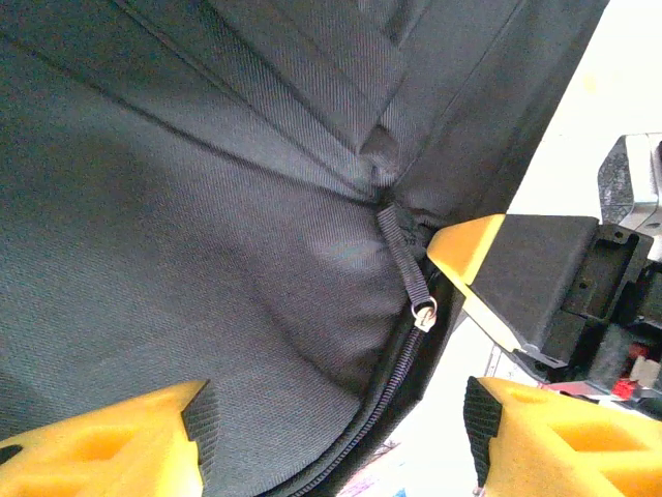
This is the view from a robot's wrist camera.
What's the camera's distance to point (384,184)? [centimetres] About 19.8 cm from the camera.
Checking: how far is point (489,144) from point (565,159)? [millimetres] It comes to 208 mm.
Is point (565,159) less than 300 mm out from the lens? No.
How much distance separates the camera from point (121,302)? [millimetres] Roughly 159 mm.
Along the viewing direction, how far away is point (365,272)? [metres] Estimated at 0.201 m.
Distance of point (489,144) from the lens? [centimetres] Roughly 23.0 cm from the viewpoint.
